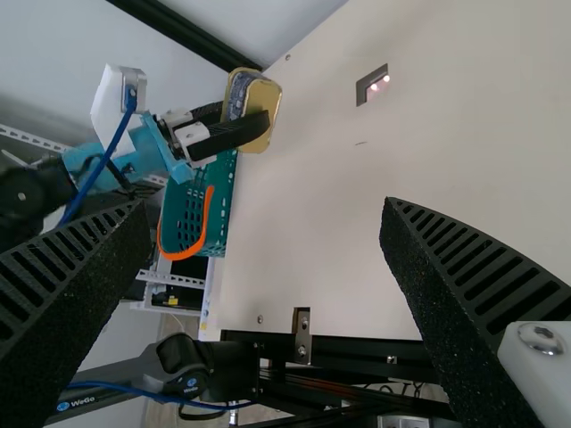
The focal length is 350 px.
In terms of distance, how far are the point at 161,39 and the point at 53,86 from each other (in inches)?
17.06

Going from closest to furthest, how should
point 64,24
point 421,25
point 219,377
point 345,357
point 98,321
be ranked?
point 98,321 → point 345,357 → point 421,25 → point 219,377 → point 64,24

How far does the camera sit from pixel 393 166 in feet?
1.575

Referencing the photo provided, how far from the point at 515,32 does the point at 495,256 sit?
17.26 inches

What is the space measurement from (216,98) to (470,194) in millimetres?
858

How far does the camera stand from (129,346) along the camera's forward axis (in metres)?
2.551

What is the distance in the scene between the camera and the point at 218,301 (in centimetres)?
81.4

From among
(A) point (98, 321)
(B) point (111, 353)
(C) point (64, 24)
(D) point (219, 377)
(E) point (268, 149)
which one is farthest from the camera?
(B) point (111, 353)

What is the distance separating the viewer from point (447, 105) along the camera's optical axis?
43.9 centimetres

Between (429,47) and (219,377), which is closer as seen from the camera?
(429,47)

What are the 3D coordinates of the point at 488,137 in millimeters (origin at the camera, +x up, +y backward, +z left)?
(85, -390, -227)

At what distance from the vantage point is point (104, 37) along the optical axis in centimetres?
85.7

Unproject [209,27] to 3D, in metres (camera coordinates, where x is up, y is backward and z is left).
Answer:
(0.428, -0.798, 0.177)

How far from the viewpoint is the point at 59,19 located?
0.812 meters

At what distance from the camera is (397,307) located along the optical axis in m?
0.423

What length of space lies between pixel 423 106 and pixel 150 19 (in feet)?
1.991

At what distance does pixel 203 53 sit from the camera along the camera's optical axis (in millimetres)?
815

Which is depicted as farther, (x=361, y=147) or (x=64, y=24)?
(x=64, y=24)

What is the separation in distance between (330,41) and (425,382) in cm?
59.3

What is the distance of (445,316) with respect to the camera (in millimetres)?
79

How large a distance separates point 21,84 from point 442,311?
1.334m

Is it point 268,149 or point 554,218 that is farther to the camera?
point 268,149

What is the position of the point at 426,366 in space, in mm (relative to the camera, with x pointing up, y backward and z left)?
(-167, -380, -154)
